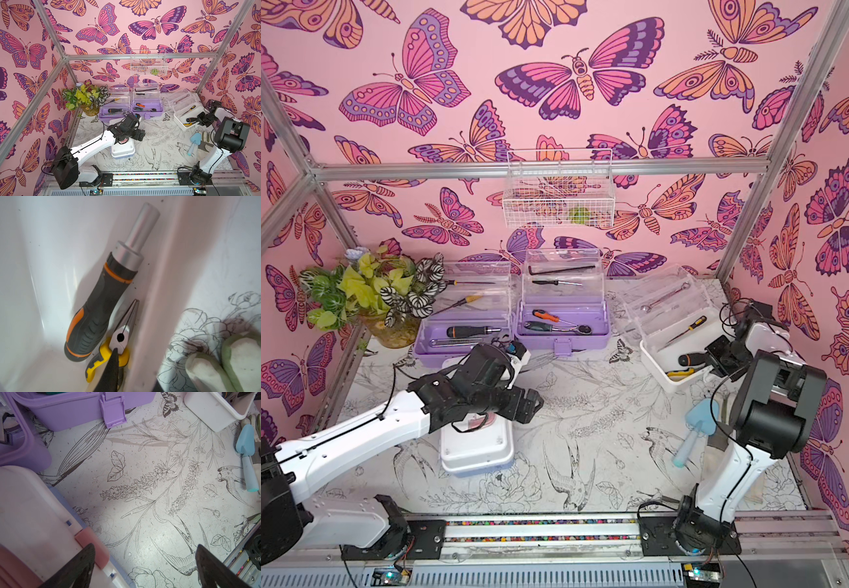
Quick one: lateral offset from the jaws to the open white plastic toolbox located at x=213, y=410?
A) right 176 mm B) left 176 mm
A
In image space from the wrist cam, does the gripper go up or down toward the open white plastic toolbox located at x=213, y=410?
A) down B) up
B
How far should I advance the hand so its fingertips are level with the open white plastic toolbox located at x=213, y=410?
A) 280 mm B) 539 mm
A
